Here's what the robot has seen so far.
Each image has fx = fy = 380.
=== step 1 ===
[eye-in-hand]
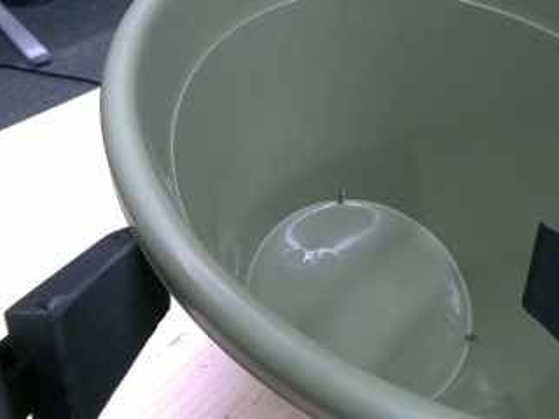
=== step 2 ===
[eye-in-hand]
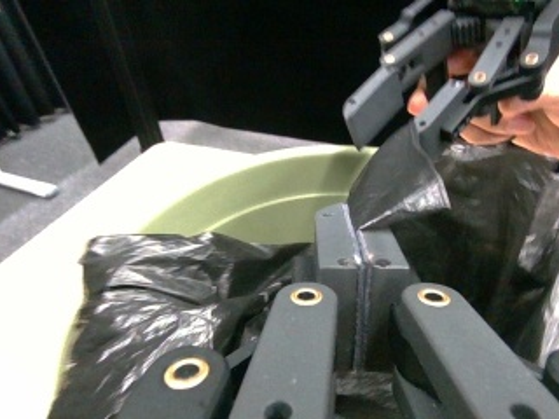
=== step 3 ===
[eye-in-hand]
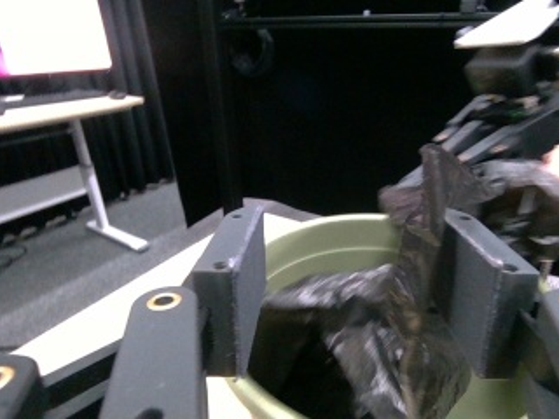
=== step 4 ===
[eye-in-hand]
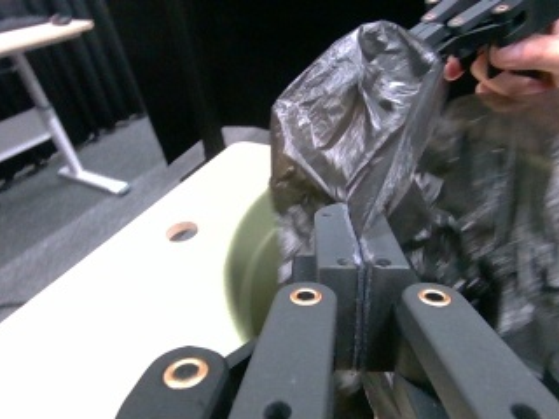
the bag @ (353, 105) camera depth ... 13.8cm
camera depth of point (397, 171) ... 12.0cm
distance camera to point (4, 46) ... 137.4cm
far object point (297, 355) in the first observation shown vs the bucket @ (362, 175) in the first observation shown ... the bucket @ (362, 175) in the first observation shown
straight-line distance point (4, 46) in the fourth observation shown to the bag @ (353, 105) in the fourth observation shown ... 164.8cm
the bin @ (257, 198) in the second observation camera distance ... 23.8cm
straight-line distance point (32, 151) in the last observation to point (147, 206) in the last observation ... 92.4cm
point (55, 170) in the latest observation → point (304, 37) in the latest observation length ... 160.4cm
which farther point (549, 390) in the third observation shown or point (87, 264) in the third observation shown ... point (87, 264) in the third observation shown
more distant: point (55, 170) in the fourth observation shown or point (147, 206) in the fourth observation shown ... point (55, 170) in the fourth observation shown
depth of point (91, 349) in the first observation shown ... 6.5cm
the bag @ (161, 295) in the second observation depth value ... 10.1cm
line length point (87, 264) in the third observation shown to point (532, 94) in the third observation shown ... 201.6cm
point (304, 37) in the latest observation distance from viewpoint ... 140.8cm
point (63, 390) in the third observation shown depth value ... 6.4cm
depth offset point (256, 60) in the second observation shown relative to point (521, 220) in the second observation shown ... 130.2cm
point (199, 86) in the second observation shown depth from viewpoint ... 158.6cm
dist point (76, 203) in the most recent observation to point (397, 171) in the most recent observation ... 203.2cm
